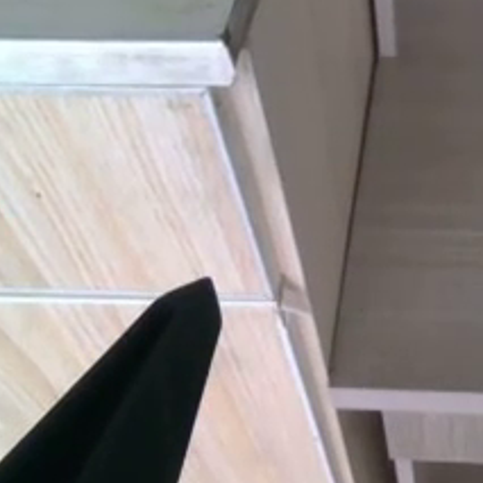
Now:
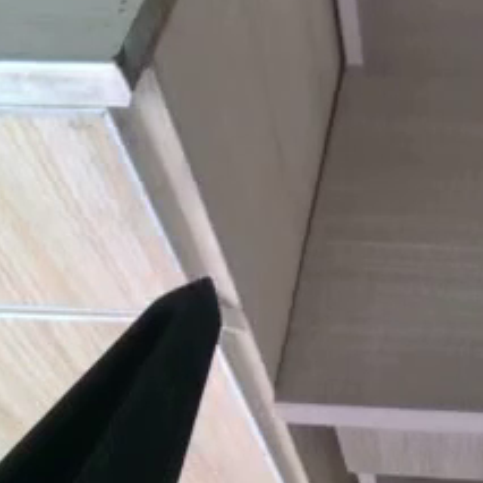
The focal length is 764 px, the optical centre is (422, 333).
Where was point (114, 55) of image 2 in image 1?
[220, 34]
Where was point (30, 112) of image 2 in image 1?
[130, 92]
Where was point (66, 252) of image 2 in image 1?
[146, 235]
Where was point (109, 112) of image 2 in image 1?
[209, 91]
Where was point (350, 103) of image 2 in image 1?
[385, 93]
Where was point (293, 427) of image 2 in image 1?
[341, 412]
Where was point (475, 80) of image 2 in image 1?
out of view
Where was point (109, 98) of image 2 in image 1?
[213, 77]
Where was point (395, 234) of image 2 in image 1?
[438, 222]
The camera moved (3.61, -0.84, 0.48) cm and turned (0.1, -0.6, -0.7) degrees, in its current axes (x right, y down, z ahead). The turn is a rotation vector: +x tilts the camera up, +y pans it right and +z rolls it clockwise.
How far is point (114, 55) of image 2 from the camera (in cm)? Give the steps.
Match in image 1: (220, 34)
Lens distortion: small
With the camera's turn undone = (220, 34) rotated by (-0.1, 0.6, 0.7) degrees = (232, 34)
Disparity in x = 232 - 114 = 118 px
Pixels from centre = 232 - 422 = -190 px
Depth = (focal length · move right - pixels from centre · move ahead) / disparity = (764 · 3.61 - (-190) · 0.48) / 118 = (2758.04 - (-91.2)) / 118 = 2849.24 / 118 = 24.1 cm
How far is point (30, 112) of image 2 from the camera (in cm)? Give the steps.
Match in image 1: (130, 92)
Lens distortion: small
With the camera's turn undone = (130, 92) rotated by (-0.1, 0.6, 0.7) degrees = (142, 91)
Disparity in x = 142 - 30 = 112 px
Pixels from centre = 142 - 422 = -280 px
Depth = (focal length · move right - pixels from centre · move ahead) / disparity = (764 · 3.61 - (-280) · 0.48) / 112 = (2758.04 - (-134.4)) / 112 = 2892.44 / 112 = 25.8 cm
